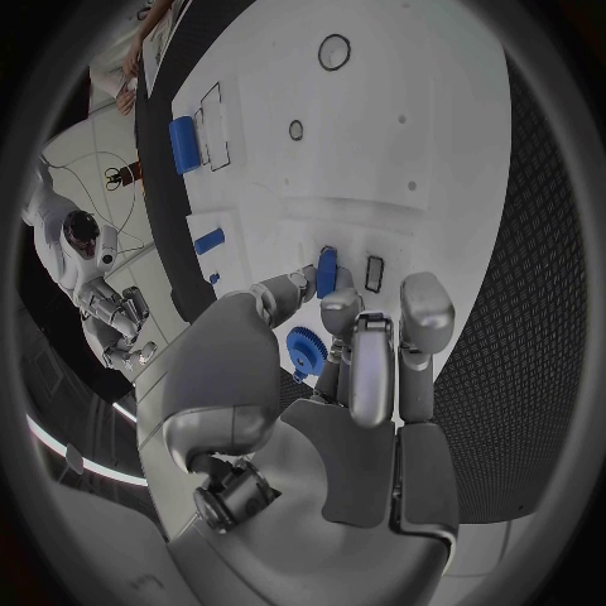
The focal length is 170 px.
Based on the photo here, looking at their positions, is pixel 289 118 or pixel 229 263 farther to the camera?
pixel 229 263

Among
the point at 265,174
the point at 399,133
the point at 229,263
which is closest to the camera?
the point at 399,133

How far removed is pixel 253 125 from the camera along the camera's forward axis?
0.115 m

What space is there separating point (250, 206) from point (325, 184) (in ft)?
0.299

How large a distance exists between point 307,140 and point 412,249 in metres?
0.089

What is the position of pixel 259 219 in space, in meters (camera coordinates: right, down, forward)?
(-0.046, -0.070, 0.161)

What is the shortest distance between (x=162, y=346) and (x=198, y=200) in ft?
6.743

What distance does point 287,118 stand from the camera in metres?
0.094

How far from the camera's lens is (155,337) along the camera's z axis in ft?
4.628

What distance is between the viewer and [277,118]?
0.097 metres

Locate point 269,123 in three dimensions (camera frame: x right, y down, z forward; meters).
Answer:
(-0.028, -0.118, 0.106)

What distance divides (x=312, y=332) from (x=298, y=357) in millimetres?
30

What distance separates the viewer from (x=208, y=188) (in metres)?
0.188

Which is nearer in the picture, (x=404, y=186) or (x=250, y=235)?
(x=404, y=186)

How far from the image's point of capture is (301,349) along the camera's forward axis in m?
0.192

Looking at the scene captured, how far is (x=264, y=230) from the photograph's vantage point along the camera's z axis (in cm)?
16.3

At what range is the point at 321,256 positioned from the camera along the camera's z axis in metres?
0.117

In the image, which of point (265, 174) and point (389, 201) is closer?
point (389, 201)

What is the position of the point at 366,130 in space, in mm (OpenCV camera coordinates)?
(35, -80, 74)

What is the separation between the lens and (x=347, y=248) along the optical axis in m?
0.116

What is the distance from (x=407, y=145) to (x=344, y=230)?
0.198 feet

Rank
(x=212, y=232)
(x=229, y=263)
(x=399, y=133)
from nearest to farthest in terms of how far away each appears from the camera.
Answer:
(x=399, y=133) → (x=212, y=232) → (x=229, y=263)

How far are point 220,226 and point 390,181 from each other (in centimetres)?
18.9
